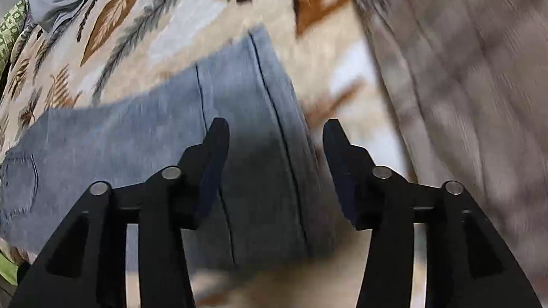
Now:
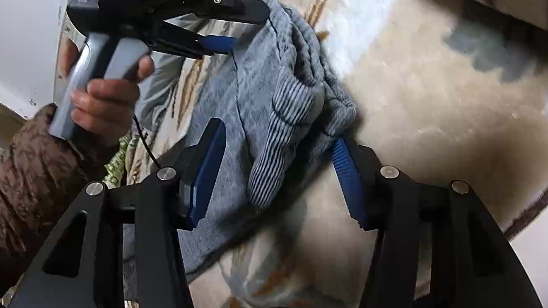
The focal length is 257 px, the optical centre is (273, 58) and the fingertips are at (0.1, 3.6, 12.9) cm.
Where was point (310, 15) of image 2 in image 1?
[309, 112]
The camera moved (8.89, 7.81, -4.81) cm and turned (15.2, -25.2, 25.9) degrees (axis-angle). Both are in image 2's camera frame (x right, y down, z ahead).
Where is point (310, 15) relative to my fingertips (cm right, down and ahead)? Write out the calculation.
Match in image 1: (309, 112)
Lens distortion: small
Without the rotation = (309, 112) rotated by (-15.2, 25.2, -25.9) degrees = (496, 149)
Disparity in x = 496 − 310 = 186 px
Pixels from centre = 496 − 273 = 223 px
Depth = (focal length × move right − pixels from centre × move ahead) / disparity = (257 × 8.89 − 223 × (-4.81)) / 186 = (2284.73 − (-1072.63)) / 186 = 3357.36 / 186 = 18.1 cm
Right of the camera = (x − centre x) × depth / focal length = (310 − 273) × 18.1 / 257 = 2.6 cm
Down from the camera = (y − centre y) × depth / focal length = (15 − 58) × 18.1 / 257 = -3.0 cm
From the fingertips = (right, down, depth) − fingertips = (2.6, -3.0, 18.1) − (0.1, 3.6, 12.9) = (2.5, -6.6, 5.2) cm
Is that point where the fingertips would close? no
